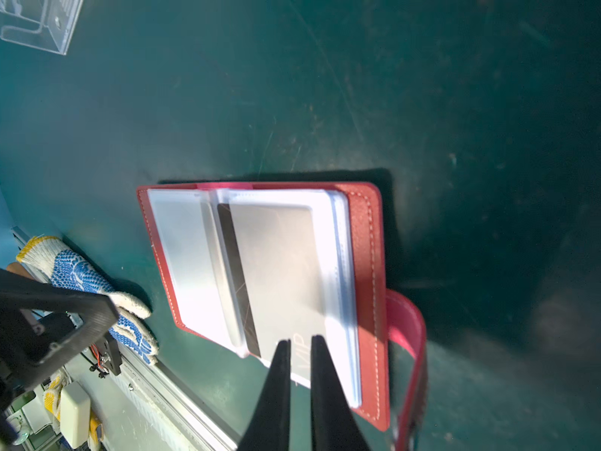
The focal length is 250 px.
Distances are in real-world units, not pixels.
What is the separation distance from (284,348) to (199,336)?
132 millimetres

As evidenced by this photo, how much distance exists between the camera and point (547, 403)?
0.087m

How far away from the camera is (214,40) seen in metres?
0.106

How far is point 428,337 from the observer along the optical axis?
10.0 cm

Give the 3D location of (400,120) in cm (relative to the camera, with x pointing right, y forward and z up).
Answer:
(3.1, 8.1, 3.1)

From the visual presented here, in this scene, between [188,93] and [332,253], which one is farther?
[188,93]

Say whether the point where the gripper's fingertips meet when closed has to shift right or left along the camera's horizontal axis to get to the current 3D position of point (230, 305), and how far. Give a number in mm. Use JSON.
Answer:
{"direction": "left", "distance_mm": 40}

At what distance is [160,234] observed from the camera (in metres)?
0.159

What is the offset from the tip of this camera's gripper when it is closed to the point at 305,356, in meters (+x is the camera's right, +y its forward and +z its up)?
(0.002, 0.027, -0.011)

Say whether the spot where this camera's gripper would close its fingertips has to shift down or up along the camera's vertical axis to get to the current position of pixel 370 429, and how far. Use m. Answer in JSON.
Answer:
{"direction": "down", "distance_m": 0.047}

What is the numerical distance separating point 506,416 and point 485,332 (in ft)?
0.104

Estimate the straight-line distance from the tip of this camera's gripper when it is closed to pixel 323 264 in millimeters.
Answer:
35

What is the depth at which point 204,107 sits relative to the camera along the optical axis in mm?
120

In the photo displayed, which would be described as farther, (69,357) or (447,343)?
(69,357)

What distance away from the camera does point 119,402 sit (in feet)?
1.364

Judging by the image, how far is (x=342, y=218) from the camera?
0.093 meters

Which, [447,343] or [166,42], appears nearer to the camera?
[447,343]

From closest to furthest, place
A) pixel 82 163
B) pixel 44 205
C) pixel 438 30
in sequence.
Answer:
pixel 438 30, pixel 82 163, pixel 44 205

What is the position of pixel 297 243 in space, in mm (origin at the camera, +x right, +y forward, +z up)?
(-1, 105, -7)

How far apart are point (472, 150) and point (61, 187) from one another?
0.365 m

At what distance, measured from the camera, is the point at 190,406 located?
0.837 ft

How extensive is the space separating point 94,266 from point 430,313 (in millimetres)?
341

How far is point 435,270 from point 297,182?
0.059 meters

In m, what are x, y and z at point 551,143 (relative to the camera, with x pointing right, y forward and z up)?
(0.063, 0.066, 0.019)

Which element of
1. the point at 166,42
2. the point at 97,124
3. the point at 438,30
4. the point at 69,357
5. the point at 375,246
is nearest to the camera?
the point at 438,30

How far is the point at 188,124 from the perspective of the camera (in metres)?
0.130
